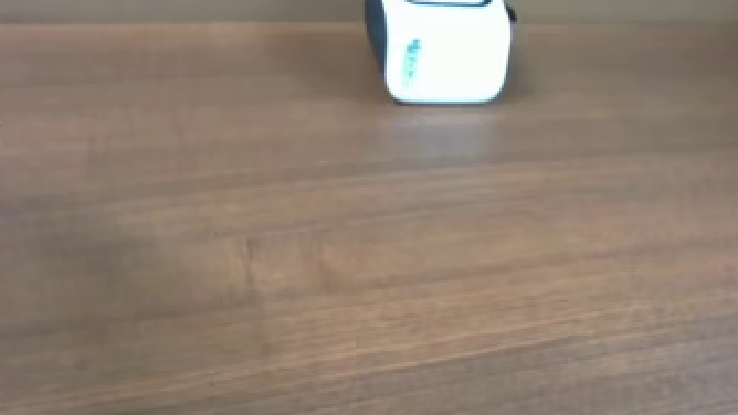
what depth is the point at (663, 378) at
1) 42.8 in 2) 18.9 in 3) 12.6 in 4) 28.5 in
3
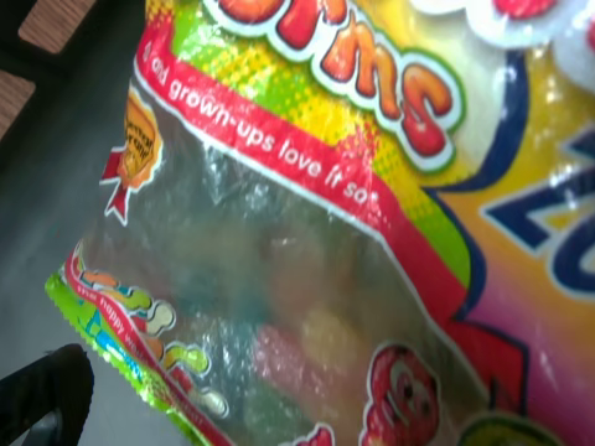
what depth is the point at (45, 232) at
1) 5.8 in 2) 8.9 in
1
